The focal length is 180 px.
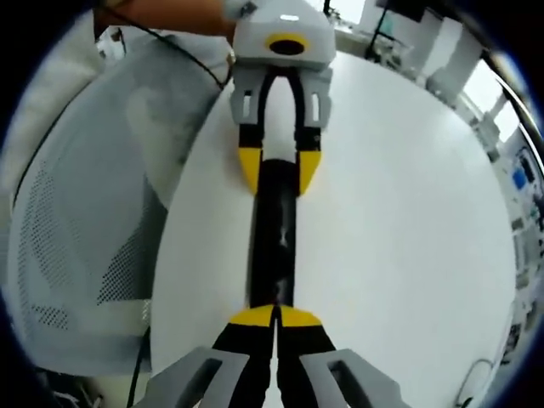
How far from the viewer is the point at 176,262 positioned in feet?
0.507

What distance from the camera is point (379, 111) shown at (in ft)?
0.871

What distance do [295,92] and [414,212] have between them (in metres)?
0.209

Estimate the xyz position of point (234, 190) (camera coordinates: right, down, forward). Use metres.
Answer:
(-0.041, -0.028, 0.184)

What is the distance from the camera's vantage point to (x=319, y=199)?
18.6cm

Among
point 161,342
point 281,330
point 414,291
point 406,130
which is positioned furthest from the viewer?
point 406,130

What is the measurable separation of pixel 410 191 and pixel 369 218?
3.78 inches

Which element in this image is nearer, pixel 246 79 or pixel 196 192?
pixel 246 79

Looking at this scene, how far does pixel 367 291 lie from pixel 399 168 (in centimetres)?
18.5

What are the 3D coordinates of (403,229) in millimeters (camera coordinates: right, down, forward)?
(160, 15, 179)

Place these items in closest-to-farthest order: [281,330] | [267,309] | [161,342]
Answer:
[281,330] < [267,309] < [161,342]

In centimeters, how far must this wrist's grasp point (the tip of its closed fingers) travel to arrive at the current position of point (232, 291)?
5.4

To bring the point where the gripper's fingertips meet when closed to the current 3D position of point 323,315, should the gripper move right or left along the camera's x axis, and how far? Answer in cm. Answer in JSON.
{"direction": "right", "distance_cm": 3.5}

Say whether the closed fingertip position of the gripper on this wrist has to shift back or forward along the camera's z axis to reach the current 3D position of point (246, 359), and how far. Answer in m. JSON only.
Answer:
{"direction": "back", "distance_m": 0.078}

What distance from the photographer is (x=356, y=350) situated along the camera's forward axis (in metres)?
0.131

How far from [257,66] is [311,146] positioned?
0.093 m

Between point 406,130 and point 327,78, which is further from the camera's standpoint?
point 406,130

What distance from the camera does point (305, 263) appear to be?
16.2 centimetres

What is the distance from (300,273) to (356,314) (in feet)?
0.241

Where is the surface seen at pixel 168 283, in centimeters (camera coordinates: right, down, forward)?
(-10.3, 6.5, 14.7)

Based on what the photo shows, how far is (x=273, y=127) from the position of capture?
222 millimetres

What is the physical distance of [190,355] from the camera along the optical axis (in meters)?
0.047

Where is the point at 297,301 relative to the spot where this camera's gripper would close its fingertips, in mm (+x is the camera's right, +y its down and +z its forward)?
(10, 21, 22)

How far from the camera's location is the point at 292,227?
16.3 cm

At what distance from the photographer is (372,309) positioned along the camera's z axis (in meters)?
0.147

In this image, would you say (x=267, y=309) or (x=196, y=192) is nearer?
(x=267, y=309)

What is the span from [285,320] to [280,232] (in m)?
0.086
